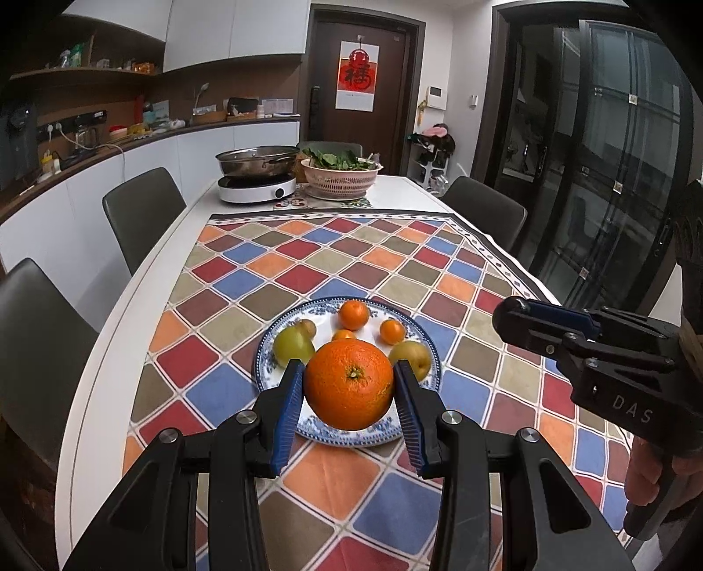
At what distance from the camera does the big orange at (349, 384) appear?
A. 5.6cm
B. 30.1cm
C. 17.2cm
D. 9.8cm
D
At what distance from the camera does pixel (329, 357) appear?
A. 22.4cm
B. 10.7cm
B
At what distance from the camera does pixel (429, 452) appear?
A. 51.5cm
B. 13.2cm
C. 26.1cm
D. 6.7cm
D
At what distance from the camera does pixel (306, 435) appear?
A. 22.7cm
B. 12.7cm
A
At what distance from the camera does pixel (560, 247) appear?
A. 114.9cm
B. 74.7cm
A
